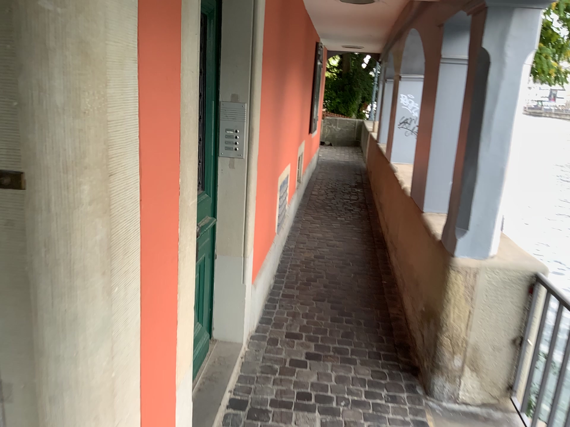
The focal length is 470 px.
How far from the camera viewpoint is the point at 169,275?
1.25 metres

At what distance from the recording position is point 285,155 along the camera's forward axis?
3.96 m

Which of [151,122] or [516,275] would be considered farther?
[516,275]

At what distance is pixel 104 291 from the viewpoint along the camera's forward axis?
0.89 metres

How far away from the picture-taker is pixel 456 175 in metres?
2.20

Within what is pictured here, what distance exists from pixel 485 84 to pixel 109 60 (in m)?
1.75

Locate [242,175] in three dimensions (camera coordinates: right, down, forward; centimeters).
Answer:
(-20, -20, 254)

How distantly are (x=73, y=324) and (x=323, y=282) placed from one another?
2898mm

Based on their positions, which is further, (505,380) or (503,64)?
(505,380)

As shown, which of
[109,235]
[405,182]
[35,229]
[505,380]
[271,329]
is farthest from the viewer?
[405,182]

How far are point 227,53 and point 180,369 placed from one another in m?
1.52

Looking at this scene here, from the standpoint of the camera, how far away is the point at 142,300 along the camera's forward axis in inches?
43.3

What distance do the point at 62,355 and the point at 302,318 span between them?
2.33 meters

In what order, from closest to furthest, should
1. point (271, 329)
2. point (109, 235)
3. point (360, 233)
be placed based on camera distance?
point (109, 235) → point (271, 329) → point (360, 233)

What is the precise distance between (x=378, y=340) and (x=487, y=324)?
76cm

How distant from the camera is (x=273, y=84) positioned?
10.2 ft

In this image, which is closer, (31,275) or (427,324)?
(31,275)

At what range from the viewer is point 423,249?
108 inches

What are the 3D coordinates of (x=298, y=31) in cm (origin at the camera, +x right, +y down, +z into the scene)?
(15, -150, 388)

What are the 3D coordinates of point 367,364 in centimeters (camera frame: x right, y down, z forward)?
(48, 84, 262)

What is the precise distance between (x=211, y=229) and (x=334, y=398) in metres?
1.04

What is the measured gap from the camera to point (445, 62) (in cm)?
286

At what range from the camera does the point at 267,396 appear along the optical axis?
2295 mm
